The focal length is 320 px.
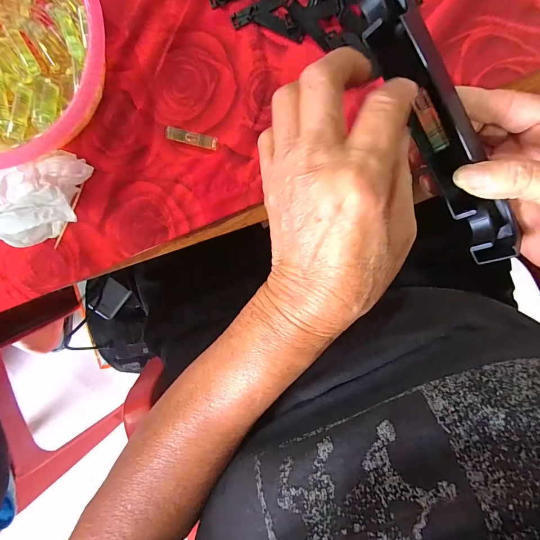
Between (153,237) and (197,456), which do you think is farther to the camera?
(153,237)

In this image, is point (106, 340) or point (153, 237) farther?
point (106, 340)

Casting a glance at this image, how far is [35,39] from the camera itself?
24.2 cm

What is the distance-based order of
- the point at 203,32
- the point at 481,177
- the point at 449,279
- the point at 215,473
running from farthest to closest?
the point at 449,279 → the point at 203,32 → the point at 215,473 → the point at 481,177

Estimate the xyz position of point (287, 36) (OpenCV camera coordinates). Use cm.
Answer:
(1.4, -18.7, 26.0)

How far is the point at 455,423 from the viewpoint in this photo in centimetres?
16.0

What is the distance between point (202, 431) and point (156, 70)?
0.27m

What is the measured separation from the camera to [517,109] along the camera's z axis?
194 mm

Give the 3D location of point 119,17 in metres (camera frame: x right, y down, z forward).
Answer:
(-0.116, -0.195, 0.250)

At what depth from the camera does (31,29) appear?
0.24m

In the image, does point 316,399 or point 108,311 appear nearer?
point 316,399

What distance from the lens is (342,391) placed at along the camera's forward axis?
0.685 feet

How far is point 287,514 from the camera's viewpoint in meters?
0.17

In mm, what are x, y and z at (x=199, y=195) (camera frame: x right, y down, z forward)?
(-58, -62, 268)

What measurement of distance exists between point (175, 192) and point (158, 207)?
0.02m

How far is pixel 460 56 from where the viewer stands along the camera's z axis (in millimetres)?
263

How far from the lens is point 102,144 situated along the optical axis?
0.26m

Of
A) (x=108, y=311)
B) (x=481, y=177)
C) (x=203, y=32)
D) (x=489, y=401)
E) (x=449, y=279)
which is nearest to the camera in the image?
(x=489, y=401)

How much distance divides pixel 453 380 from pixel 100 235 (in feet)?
0.90

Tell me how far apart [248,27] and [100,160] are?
0.16m

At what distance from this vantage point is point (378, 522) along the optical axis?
0.495 feet

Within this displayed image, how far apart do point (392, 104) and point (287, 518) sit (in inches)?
8.29

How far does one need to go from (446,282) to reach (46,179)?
1.182 feet
